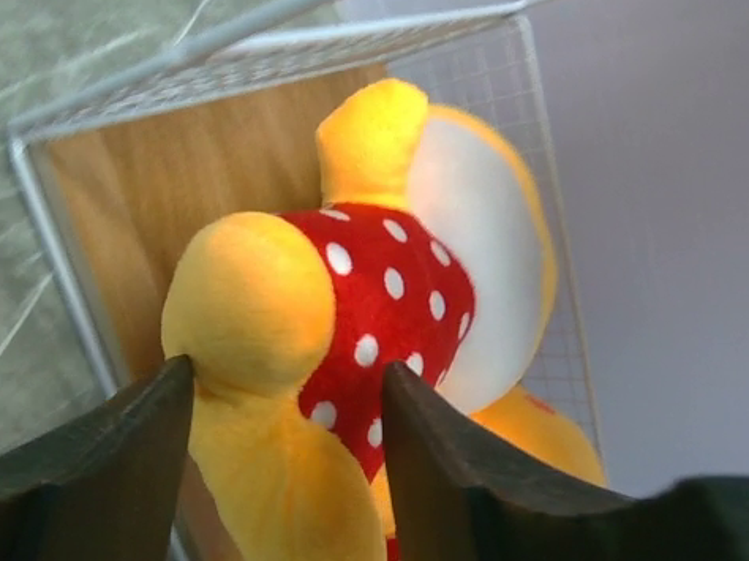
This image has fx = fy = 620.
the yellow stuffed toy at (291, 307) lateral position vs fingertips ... right: 0.2 centimeters
